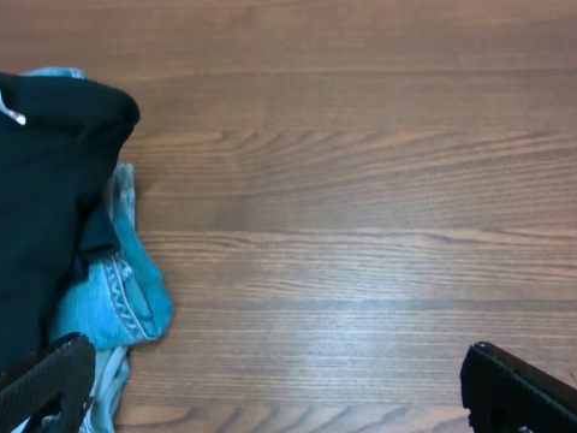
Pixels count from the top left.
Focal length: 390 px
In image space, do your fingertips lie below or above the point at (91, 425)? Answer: above
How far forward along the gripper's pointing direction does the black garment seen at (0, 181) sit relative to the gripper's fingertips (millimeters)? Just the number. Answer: 179
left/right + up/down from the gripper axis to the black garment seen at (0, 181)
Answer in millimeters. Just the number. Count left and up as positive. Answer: 193, -22
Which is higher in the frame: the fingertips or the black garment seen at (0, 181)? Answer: the black garment seen at (0, 181)
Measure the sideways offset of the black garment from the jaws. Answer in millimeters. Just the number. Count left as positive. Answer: 193
